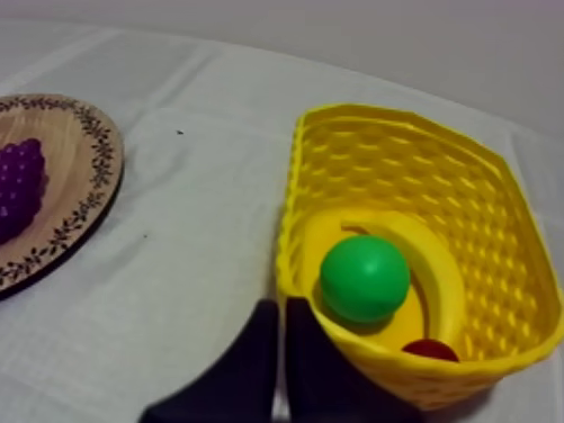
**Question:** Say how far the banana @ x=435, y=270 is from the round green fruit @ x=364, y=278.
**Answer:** 7.9 cm

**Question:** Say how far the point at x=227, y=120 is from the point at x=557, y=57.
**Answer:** 49.6 cm

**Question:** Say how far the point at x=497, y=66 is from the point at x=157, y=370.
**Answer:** 59.8 cm

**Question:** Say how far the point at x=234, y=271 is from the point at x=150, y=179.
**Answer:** 13.0 cm

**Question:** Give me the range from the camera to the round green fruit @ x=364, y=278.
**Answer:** 28.3 cm

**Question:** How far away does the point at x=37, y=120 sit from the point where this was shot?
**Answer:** 43.5 cm

